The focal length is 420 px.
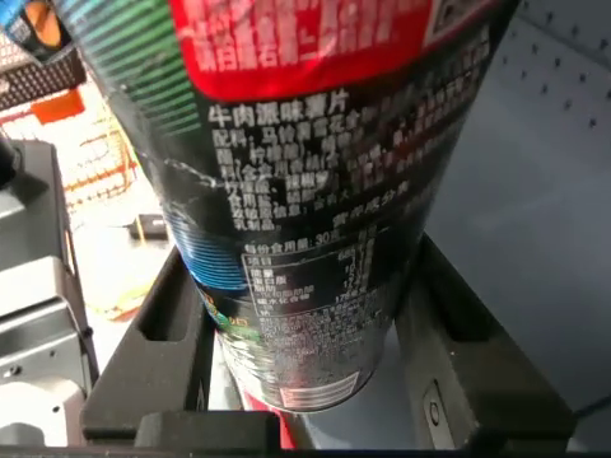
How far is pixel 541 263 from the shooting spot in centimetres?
29.0

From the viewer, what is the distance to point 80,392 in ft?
1.12

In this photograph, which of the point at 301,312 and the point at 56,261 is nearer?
the point at 301,312

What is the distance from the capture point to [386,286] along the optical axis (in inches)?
3.50

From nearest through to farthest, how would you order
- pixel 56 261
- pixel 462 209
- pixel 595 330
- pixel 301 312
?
1. pixel 301 312
2. pixel 595 330
3. pixel 462 209
4. pixel 56 261

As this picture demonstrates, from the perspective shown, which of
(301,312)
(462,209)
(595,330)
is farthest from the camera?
(462,209)

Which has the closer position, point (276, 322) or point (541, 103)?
point (276, 322)

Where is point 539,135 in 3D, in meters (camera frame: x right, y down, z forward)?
(0.198, -0.080, 0.368)

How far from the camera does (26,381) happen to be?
1.130 ft

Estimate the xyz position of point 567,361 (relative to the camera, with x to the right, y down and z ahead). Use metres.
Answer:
(0.150, 0.077, 0.250)

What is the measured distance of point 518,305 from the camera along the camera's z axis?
0.27m

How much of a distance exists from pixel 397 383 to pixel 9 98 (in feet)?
2.31

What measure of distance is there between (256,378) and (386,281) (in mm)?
47

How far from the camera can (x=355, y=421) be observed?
229mm

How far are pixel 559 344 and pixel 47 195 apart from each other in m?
0.50

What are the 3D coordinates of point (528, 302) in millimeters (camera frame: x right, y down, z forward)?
(140, 46, 273)

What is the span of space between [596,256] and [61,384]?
42.3 centimetres

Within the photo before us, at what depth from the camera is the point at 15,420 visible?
316mm

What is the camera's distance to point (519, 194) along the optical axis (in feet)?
1.08

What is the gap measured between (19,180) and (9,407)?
262 millimetres

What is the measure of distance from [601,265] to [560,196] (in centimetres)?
6.1

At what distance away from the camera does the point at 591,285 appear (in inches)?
10.97

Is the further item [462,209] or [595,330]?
[462,209]
